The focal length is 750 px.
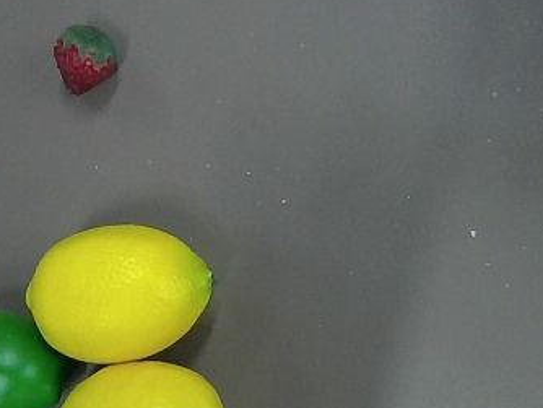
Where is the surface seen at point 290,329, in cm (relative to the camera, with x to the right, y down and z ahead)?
(1.0, 6.5, 38.4)

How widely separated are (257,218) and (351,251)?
5.2 cm

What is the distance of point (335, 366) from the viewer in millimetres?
378

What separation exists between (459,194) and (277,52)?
0.397 feet

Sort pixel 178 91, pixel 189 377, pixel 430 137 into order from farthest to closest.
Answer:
pixel 178 91 → pixel 430 137 → pixel 189 377

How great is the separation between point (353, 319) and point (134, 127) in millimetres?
158

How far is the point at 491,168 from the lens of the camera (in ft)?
1.22

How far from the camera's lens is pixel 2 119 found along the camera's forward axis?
0.43 meters

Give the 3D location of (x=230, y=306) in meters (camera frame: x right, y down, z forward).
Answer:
(-0.022, 0.054, 0.392)

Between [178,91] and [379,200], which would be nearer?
[379,200]

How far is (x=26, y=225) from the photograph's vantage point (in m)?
0.42

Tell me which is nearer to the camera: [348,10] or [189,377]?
[189,377]

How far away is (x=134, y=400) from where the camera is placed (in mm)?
340

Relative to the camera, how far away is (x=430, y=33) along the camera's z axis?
0.39 meters

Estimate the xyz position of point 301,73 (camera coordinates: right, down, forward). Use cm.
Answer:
(1.6, -6.8, 39.8)

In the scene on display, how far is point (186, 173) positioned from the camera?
40.5cm

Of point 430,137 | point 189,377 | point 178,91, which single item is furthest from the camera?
point 178,91

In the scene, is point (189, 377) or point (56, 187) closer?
point (189, 377)

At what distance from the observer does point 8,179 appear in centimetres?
42.7

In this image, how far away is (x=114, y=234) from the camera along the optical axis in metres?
0.36

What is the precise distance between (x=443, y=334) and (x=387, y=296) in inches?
1.29

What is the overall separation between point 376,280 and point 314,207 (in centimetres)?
4.9

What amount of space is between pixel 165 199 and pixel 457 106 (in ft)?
0.53
